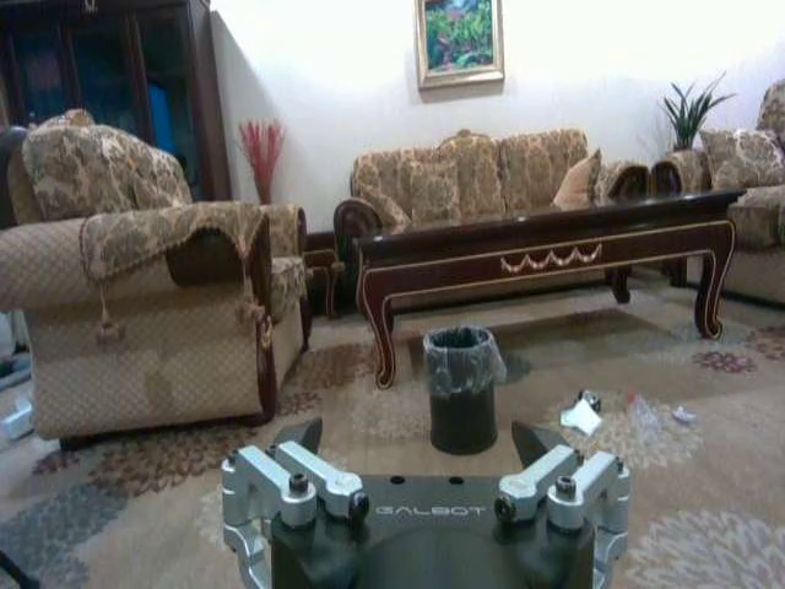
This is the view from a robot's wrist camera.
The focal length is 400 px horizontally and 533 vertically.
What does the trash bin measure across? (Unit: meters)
Best guess: 0.2 metres.

